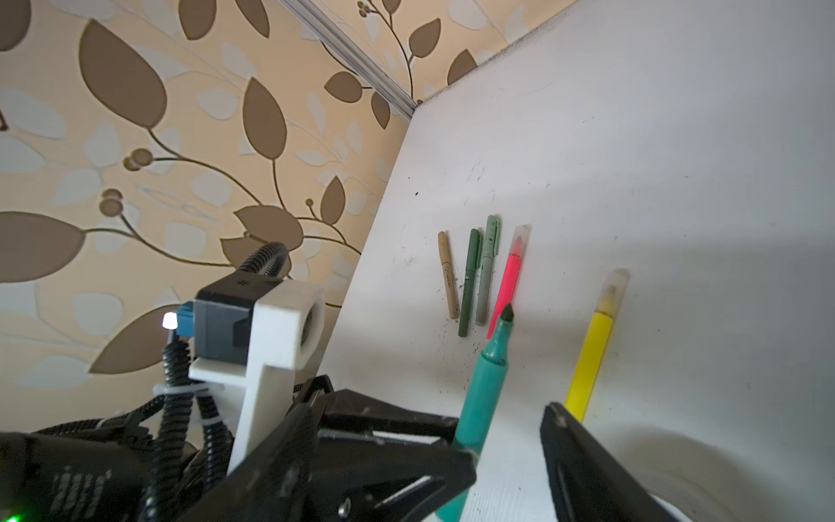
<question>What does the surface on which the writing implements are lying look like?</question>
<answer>It is a flat, white surface with a few small dark specks on it.</answer>
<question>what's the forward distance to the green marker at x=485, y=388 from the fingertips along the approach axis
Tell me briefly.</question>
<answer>Roughly 3.7 cm ahead of the tips.</answer>
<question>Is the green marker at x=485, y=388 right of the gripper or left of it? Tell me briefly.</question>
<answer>Right, I think.</answer>
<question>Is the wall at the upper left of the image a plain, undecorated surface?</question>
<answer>No, the wall is decorated with a pattern of leaves and stems.</answer>
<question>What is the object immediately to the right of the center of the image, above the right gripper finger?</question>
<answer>A yellow marker or highlighter</answer>
